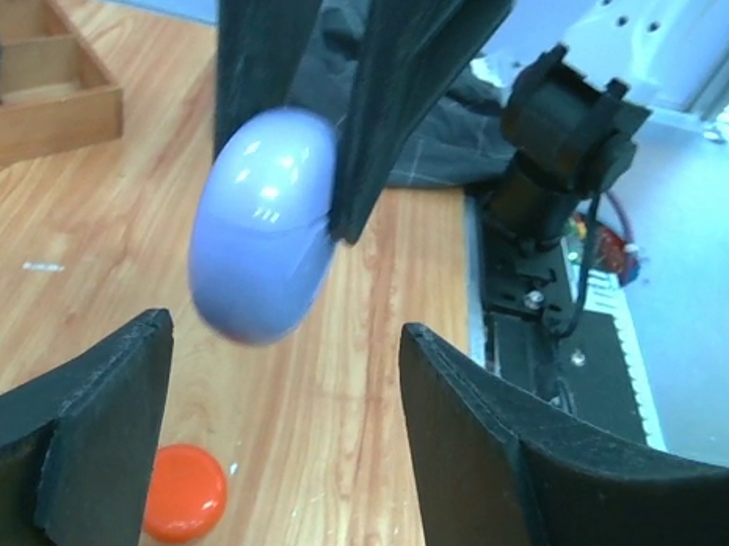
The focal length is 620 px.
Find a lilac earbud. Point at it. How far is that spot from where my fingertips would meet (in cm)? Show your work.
Where the fingertips would meet: at (280, 328), depth ≈ 14.9 cm
Lilac earbud: at (262, 245), depth ≈ 10.7 cm
Forward = object depth - fingertip depth = 10.7 - 14.9 = -4.2 cm
Right of the fingertips ≈ -0.3 cm
Down from the fingertips ≈ -2.0 cm
Total distance = √(forward² + right² + down²) = √((-4.2)² + (-0.3)² + (-2.0)²) = 4.7 cm
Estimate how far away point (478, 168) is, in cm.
53.3
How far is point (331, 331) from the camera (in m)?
0.413
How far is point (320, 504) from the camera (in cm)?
33.2
